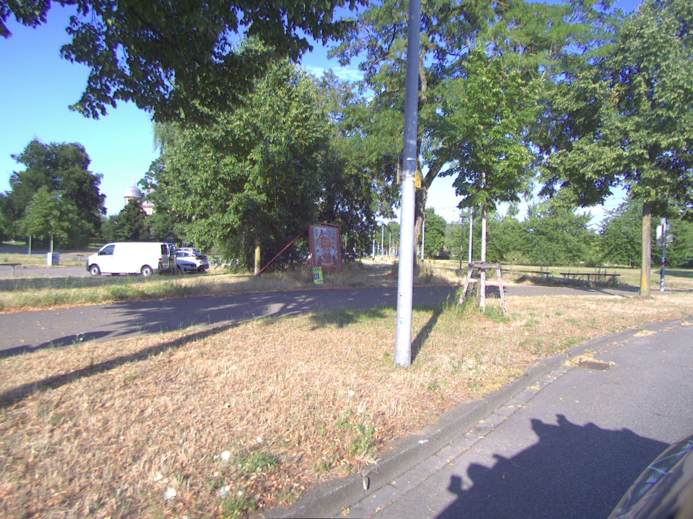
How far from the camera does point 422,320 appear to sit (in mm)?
8986

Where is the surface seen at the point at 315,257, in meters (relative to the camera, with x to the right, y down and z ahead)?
(-1.20, -0.07, 16.56)

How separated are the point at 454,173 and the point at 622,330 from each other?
175 inches

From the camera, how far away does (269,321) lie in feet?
26.1

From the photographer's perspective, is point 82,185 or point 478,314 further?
point 82,185

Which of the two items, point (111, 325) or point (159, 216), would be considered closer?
point (111, 325)

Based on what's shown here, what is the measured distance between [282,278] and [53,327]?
10018 millimetres

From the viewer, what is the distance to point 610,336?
8.12 metres

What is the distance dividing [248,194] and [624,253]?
58.1 m

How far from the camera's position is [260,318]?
8065mm

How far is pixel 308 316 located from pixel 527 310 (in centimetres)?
640

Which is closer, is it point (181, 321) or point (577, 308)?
point (181, 321)

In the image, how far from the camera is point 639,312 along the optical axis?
12.0 meters

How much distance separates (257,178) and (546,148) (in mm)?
14249

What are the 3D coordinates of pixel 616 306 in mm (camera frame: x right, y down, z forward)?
(7887, 1336, 13214)

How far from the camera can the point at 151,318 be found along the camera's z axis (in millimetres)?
7850

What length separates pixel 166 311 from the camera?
8.79 meters

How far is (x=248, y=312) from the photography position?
929 centimetres

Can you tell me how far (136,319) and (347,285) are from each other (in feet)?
29.7

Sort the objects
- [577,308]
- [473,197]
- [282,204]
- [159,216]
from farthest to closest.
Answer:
[159,216] > [282,204] > [577,308] > [473,197]

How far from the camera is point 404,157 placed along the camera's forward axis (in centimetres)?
556

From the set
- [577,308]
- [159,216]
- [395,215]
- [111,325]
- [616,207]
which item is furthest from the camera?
[159,216]

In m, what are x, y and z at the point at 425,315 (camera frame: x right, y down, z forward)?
(1.70, 1.17, 9.51)
